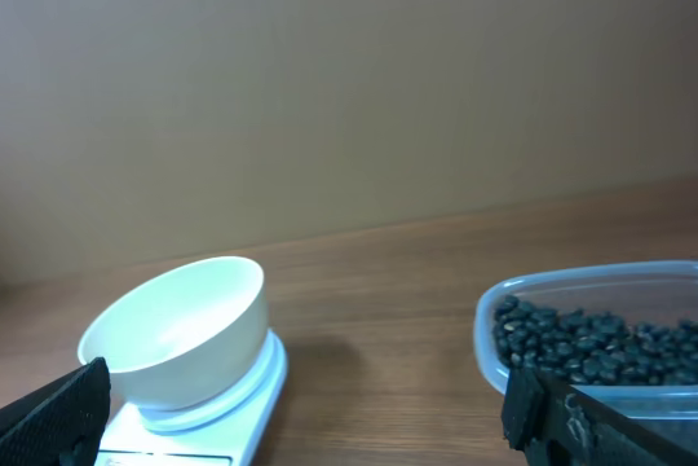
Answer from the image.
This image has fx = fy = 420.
To get the tool pointing straight at the white scale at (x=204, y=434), which way do I go and by how much?
Answer: left: 87 mm, down: 209 mm
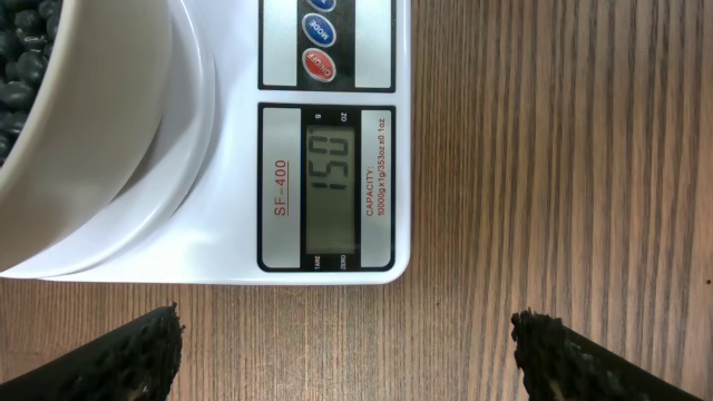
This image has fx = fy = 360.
To get the tool pointing straight at the bowl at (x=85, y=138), which way do I go and by how much?
Answer: left: 58 mm, up: 50 mm
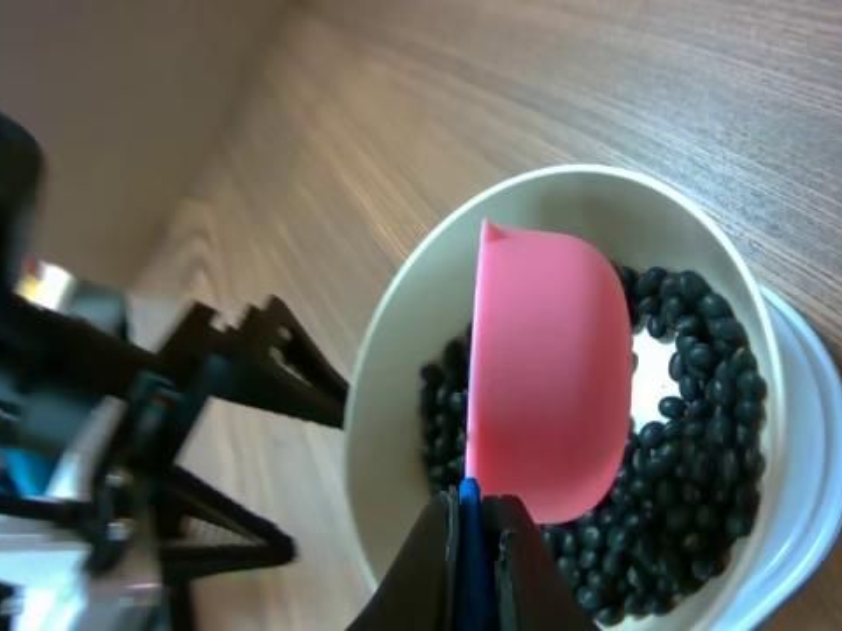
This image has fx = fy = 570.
To get the tool pointing straight at the white bowl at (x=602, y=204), which way do I go and by how much?
Answer: right: 44 mm, up: 22 mm
